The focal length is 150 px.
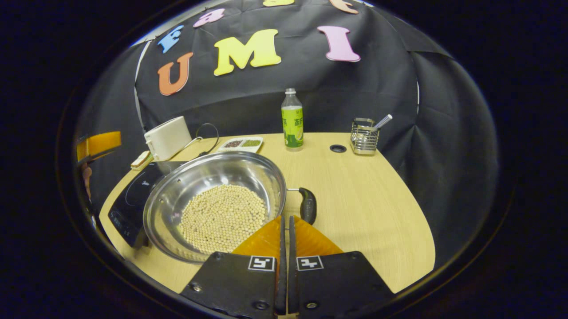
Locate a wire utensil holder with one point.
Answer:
(364, 135)

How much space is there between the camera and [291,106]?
0.373 metres

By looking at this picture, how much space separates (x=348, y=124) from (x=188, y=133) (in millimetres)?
831

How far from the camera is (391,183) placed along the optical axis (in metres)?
0.275

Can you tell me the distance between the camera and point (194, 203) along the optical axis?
0.256m

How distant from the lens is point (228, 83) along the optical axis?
583mm

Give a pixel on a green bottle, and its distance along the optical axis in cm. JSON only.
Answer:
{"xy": [292, 119], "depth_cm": 39.0}

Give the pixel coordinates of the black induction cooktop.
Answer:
(133, 194)

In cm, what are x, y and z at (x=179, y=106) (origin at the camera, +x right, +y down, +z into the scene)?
(-64.5, -39.5, 62.4)

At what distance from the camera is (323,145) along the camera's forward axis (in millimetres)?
476

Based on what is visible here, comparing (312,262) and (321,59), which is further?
(321,59)

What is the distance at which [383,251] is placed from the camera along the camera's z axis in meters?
0.141

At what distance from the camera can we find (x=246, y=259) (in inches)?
2.53

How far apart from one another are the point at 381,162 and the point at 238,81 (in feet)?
2.410

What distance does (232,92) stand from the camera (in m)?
0.610

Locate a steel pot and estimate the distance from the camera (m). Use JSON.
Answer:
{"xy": [213, 161], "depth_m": 0.317}

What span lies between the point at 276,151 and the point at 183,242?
39.2 cm

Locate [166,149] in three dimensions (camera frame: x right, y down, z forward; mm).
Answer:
(-500, -65, 445)

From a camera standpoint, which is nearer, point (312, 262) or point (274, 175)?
point (312, 262)

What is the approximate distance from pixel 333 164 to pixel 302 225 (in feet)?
0.919

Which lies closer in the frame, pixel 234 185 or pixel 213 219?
pixel 213 219
